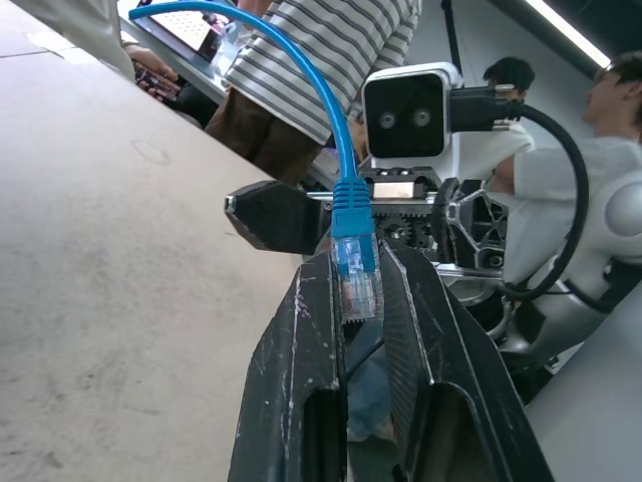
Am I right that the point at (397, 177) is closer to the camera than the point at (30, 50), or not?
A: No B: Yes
B: Yes
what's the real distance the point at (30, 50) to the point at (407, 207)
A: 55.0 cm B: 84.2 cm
A: 55.0 cm
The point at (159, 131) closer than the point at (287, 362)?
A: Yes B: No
B: No
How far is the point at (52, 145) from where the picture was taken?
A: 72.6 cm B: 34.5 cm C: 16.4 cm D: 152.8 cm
B: 34.5 cm
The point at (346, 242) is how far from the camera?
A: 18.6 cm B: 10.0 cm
B: 10.0 cm
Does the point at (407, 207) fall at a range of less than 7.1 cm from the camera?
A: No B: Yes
A: No
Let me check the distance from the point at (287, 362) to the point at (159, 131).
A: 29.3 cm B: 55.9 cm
B: 55.9 cm
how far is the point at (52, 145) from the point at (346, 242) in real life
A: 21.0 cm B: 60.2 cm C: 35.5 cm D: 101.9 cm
C: 35.5 cm
